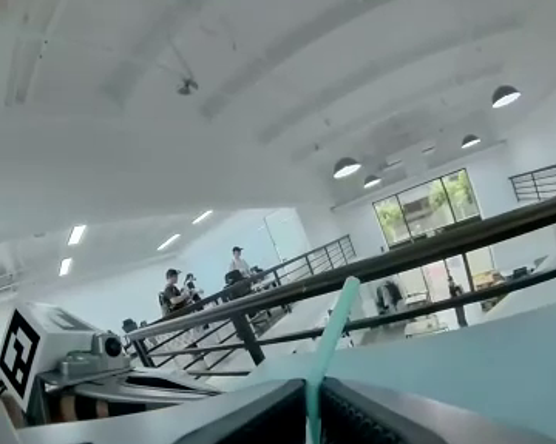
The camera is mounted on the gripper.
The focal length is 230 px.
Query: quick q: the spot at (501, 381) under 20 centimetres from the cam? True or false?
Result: False
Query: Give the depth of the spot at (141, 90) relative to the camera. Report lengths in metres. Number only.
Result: 2.638
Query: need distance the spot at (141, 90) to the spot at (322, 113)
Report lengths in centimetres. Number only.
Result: 310.0
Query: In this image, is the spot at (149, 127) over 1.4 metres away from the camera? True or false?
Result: True
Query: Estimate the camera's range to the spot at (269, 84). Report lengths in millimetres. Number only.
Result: 3479
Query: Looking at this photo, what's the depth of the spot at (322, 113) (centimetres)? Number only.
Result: 440.5
